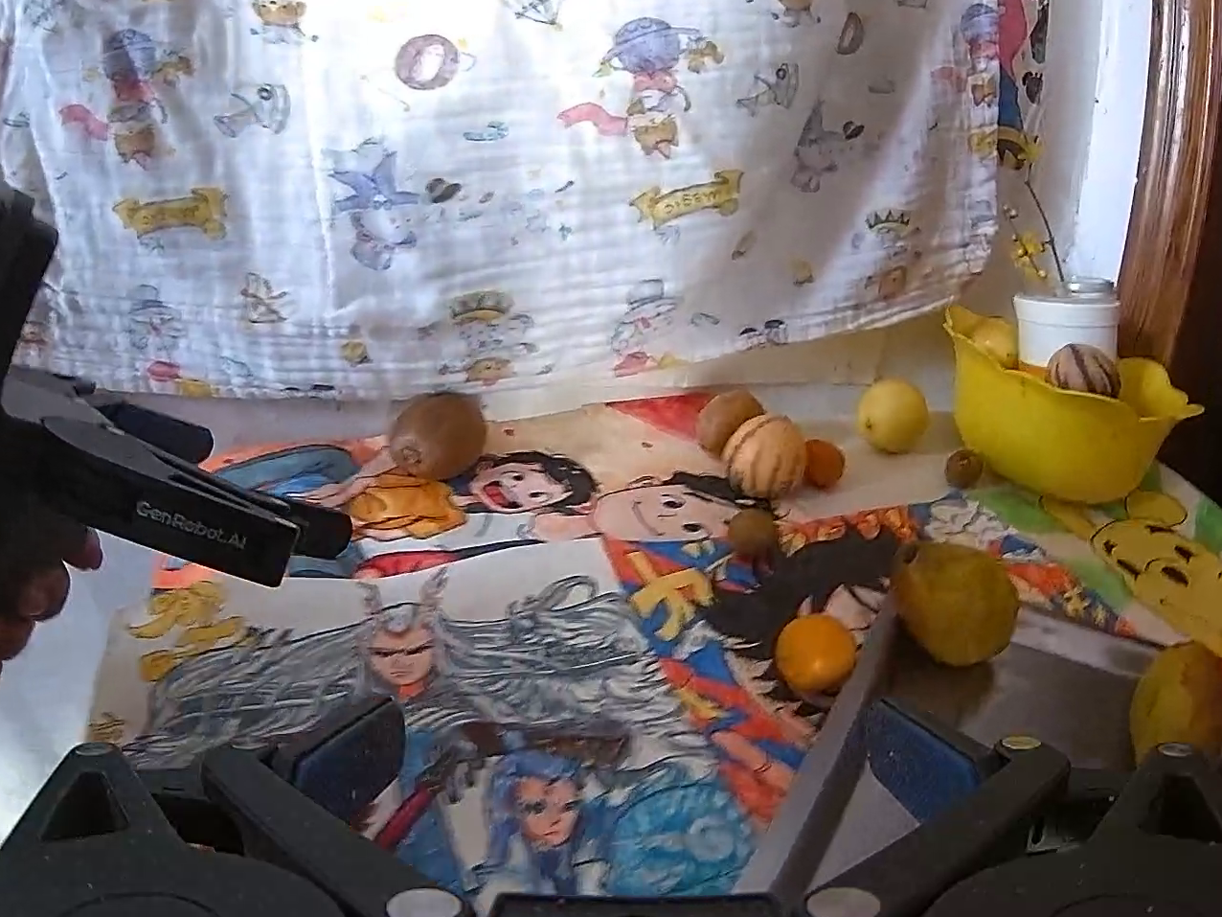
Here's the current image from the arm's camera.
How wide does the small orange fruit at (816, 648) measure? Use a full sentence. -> The span of the small orange fruit at (816, 648) from edge to edge is 3.5 cm.
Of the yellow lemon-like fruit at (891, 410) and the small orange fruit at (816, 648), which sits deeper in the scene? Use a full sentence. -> Of the pair the yellow lemon-like fruit at (891, 410) and the small orange fruit at (816, 648), the one farther out is the yellow lemon-like fruit.
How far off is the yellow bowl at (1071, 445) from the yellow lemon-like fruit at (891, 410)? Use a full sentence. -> Measured point to point, the yellow lemon-like fruit at (891, 410) and the yellow bowl at (1071, 445) are 13.6 cm apart.
